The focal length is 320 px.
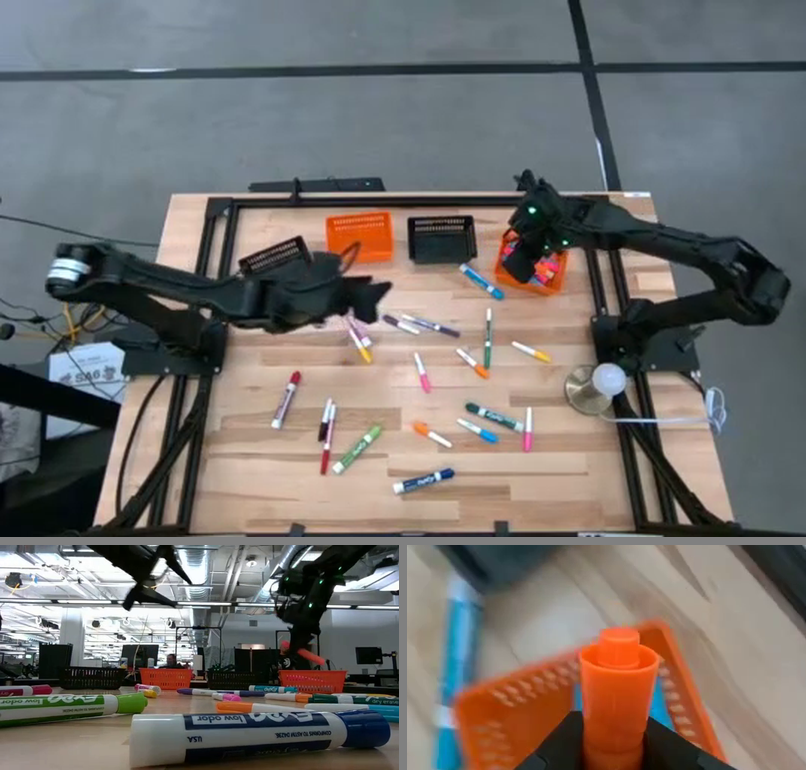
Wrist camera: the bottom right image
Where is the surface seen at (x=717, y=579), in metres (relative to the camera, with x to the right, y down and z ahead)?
(0.077, -0.054, 0.236)

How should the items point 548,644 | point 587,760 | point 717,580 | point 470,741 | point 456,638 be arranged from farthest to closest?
1. point 717,580
2. point 548,644
3. point 456,638
4. point 470,741
5. point 587,760

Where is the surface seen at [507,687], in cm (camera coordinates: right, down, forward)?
(-4.9, 1.4, 15.4)

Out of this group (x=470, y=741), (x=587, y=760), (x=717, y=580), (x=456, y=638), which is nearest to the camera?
(x=587, y=760)

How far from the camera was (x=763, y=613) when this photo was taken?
0.776 feet

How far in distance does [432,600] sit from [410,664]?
45 mm

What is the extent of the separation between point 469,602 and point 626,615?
0.102 m

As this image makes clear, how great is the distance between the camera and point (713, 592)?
0.766ft

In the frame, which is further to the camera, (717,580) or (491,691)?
(717,580)

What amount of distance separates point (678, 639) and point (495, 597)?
12.6 cm

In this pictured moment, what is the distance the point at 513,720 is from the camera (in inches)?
7.74

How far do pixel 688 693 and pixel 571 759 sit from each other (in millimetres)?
102

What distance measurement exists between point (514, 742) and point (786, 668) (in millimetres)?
189

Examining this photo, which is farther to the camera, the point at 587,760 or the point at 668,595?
the point at 668,595

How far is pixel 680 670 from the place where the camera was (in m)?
0.162

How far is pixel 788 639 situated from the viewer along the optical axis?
0.775 ft

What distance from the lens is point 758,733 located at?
222 mm

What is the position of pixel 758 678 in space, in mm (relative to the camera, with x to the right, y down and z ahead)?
(102, 15, 228)

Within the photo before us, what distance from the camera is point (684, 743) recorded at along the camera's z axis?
0.267ft

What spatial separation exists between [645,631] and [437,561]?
149 millimetres

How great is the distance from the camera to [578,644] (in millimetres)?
214

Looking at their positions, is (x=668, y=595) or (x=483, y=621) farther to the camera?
(x=668, y=595)

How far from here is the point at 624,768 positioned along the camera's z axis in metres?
0.080
